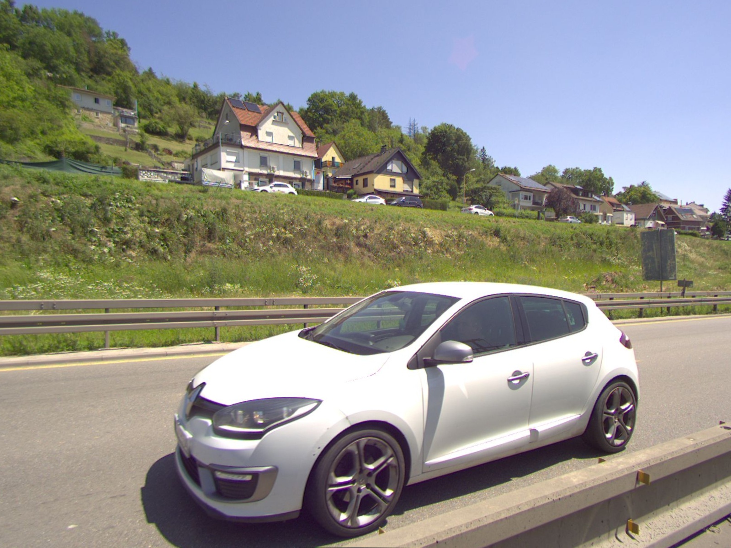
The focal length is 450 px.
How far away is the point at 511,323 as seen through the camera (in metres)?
3.57

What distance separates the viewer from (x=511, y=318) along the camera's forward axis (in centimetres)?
359

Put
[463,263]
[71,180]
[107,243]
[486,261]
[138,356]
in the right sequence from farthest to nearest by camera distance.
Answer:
[486,261], [463,263], [71,180], [107,243], [138,356]

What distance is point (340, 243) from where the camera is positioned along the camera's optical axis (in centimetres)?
2908

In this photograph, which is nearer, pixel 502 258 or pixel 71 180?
pixel 71 180

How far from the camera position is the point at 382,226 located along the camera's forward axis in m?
34.2

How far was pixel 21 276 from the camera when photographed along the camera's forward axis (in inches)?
567

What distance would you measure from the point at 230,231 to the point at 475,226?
26277mm

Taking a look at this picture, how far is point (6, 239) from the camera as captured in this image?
57.6 ft

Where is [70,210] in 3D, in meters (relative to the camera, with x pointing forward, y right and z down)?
(19.59, -12.95, -2.68)

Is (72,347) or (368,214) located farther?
(368,214)

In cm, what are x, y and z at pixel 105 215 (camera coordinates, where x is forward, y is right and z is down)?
(2051, -1196, -258)

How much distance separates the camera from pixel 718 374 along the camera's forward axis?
7.26 metres

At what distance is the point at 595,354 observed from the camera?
385 centimetres

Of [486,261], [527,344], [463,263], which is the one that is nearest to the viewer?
[527,344]

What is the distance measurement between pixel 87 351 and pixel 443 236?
3120cm

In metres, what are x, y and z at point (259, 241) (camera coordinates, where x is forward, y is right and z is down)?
(23.86, -5.62, -1.66)

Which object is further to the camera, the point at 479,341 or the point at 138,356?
the point at 138,356

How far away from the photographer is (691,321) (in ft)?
49.5

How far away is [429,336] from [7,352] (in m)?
7.45

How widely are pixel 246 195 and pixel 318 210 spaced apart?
17.0 feet

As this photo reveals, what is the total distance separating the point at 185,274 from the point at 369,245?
14825mm

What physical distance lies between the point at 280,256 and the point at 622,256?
39911 mm
